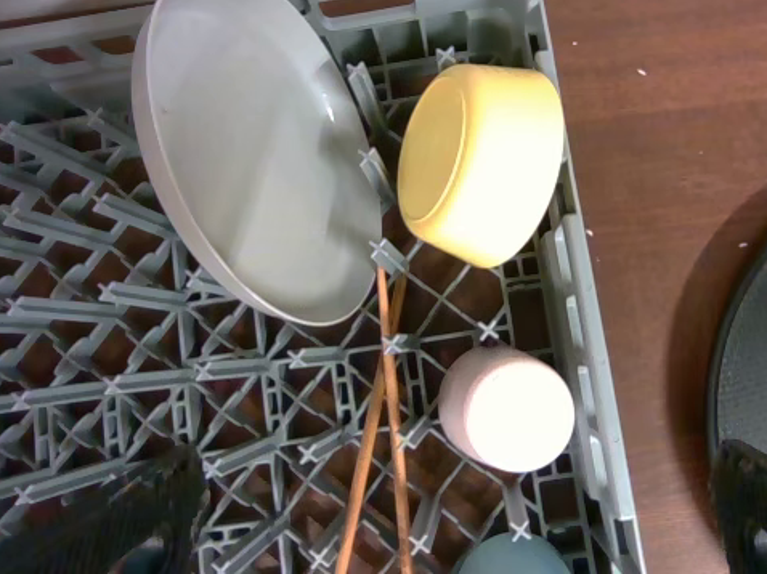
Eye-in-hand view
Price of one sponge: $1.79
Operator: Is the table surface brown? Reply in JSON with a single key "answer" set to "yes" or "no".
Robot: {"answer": "yes"}
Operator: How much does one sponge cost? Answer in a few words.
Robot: $1.79
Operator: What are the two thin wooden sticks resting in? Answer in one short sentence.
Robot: The two thin wooden sticks are resting in the grey dish rack.
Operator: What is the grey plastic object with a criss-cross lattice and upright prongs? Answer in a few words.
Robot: a dish rack
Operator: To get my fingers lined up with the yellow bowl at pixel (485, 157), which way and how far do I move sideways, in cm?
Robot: right by 1.2 centimeters
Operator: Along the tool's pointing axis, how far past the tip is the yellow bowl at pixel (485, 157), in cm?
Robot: 18.6 centimeters
